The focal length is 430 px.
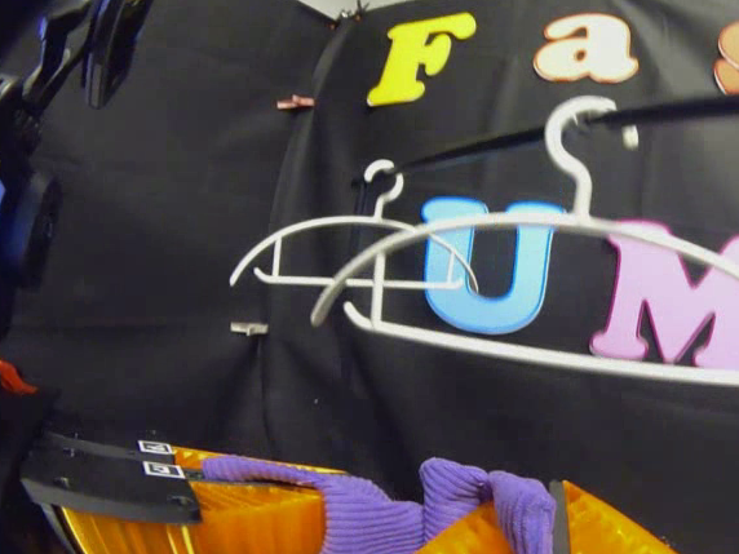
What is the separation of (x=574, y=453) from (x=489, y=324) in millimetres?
360

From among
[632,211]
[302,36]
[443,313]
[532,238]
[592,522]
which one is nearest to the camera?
[592,522]

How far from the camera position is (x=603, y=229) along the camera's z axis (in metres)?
0.218

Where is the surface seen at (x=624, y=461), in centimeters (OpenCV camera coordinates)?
(47.1, 42.8, 62.8)

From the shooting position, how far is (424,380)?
92.4cm

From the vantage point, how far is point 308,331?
1115 millimetres

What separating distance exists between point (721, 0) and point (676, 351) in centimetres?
95.0

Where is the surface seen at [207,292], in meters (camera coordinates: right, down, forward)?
(-0.498, 0.043, 1.184)

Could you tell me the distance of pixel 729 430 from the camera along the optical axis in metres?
0.496

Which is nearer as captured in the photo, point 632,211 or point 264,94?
point 632,211

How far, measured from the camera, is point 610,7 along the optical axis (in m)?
0.664

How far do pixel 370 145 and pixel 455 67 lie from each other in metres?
0.299

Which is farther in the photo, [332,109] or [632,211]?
[332,109]

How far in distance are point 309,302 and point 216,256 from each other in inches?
13.36

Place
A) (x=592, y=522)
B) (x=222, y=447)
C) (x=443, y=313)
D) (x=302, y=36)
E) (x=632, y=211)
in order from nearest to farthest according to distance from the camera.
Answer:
(x=592, y=522) → (x=632, y=211) → (x=443, y=313) → (x=302, y=36) → (x=222, y=447)

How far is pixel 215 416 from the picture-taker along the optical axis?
1220mm

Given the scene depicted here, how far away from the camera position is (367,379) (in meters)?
1.031

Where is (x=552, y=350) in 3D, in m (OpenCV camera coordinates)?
(0.351, 0.166, 0.736)

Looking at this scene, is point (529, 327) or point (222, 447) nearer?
point (529, 327)

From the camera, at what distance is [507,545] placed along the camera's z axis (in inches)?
3.37

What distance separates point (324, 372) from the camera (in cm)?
110.8

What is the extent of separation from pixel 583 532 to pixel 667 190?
0.752m

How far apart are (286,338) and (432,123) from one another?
2.411 feet
